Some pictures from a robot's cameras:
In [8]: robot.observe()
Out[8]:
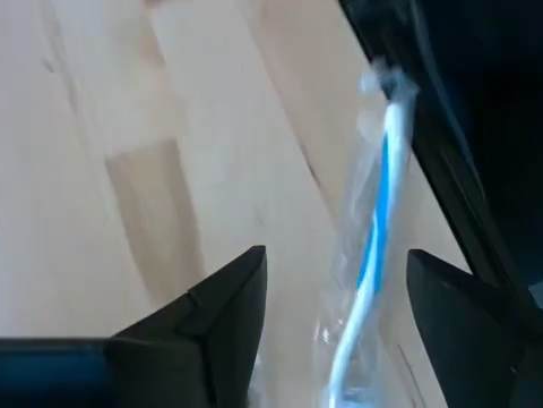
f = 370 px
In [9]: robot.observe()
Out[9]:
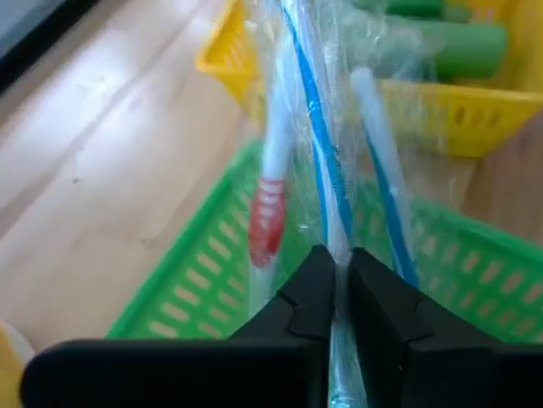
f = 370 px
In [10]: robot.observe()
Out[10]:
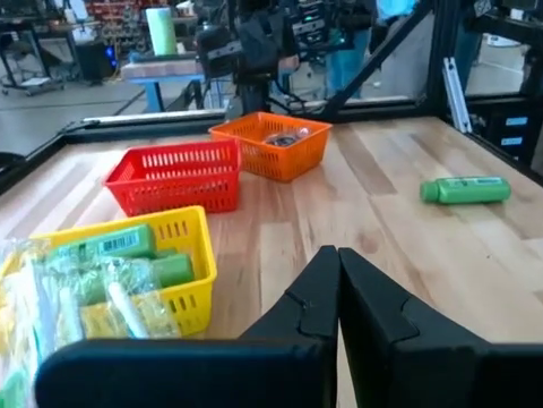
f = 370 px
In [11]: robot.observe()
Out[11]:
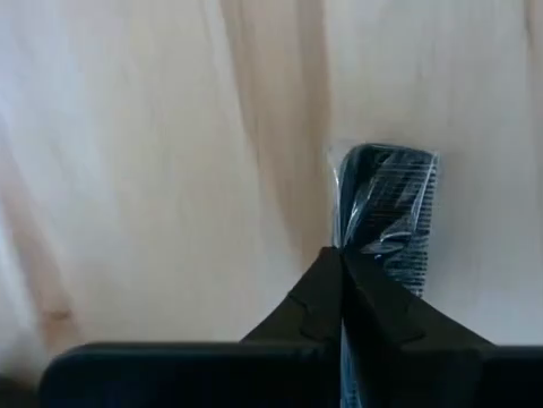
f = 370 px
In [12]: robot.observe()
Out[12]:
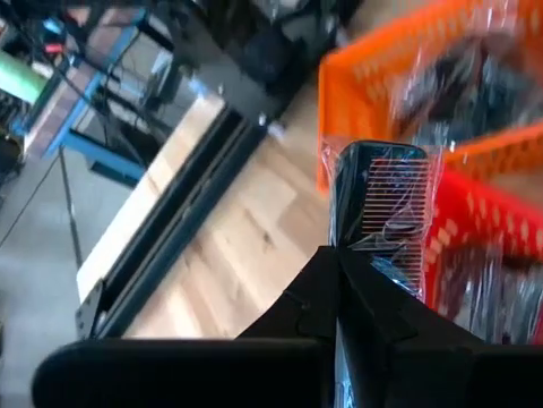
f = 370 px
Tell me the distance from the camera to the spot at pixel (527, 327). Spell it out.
One hundred thirty-three millimetres.
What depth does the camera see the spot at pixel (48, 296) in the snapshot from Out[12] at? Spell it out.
Three thousand one hundred forty-one millimetres.
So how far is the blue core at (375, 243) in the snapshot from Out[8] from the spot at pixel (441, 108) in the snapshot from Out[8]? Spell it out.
Seventy-eight millimetres.
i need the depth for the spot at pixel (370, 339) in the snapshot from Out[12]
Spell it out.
Sixty-nine millimetres.
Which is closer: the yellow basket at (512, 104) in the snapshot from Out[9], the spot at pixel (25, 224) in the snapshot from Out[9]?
The yellow basket at (512, 104) in the snapshot from Out[9].
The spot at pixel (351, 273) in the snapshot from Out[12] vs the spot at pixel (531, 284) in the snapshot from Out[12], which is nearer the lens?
The spot at pixel (351, 273) in the snapshot from Out[12].
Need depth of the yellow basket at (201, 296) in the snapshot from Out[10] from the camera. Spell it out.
Two hundred seventy-three millimetres.
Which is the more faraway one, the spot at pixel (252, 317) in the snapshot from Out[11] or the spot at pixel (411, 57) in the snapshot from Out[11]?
The spot at pixel (252, 317) in the snapshot from Out[11].
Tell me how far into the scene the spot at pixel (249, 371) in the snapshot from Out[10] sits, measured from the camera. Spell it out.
Thirty-four millimetres.
